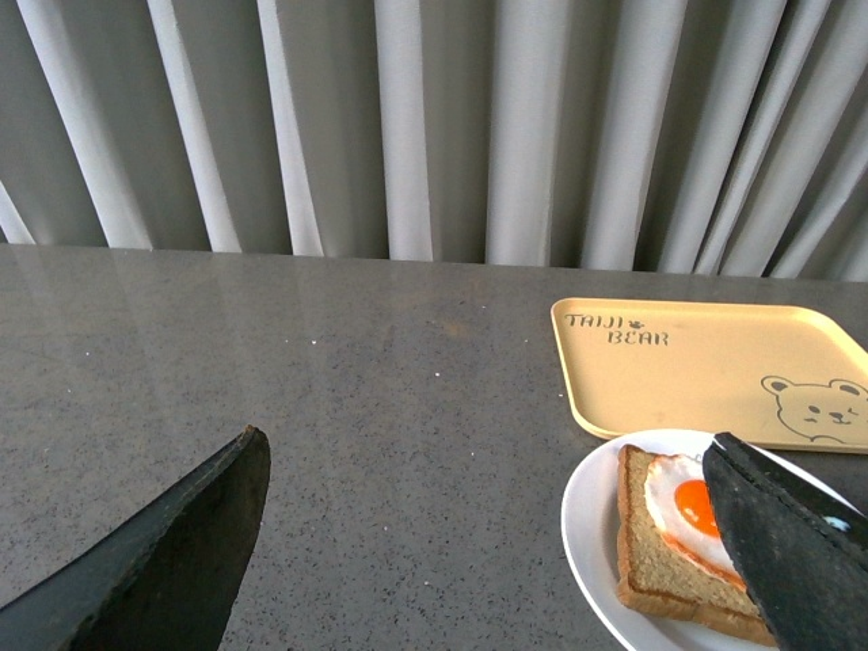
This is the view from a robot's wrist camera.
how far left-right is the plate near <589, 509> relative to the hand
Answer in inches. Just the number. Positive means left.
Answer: -3.7
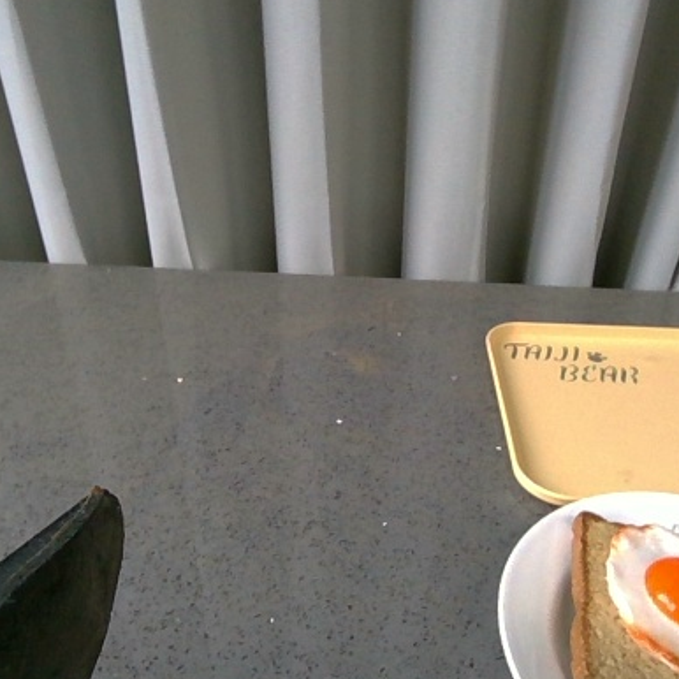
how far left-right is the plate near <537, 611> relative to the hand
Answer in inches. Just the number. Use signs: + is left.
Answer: -3.6
